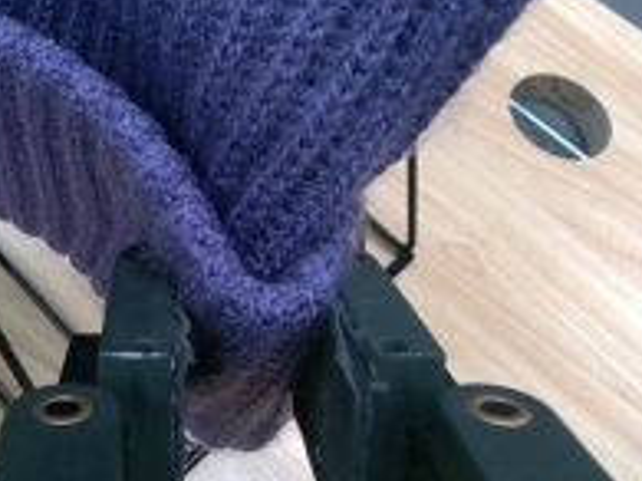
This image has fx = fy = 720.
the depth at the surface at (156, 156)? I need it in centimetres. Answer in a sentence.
The distance between the lens and the surface at (156, 156) is 7.3 centimetres.
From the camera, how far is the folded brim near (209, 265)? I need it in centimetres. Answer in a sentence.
The distance between the lens and the folded brim near (209, 265) is 7.3 centimetres.
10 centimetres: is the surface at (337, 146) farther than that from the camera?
no
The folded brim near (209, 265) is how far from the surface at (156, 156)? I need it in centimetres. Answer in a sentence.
Measured in 3D, the distance from the surface at (156, 156) to the folded brim near (209, 265) is 1.3 centimetres.
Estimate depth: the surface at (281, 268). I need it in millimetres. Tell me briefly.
The surface at (281, 268) sits 76 millimetres from the camera.
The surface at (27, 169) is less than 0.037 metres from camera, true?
no
